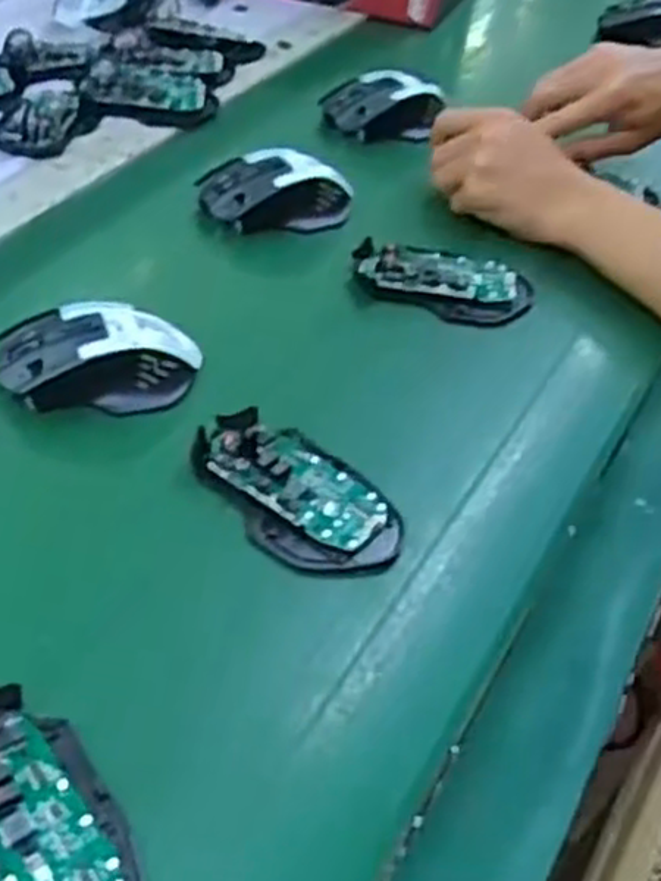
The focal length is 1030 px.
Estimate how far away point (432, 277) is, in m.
0.67
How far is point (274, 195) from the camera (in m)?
0.71
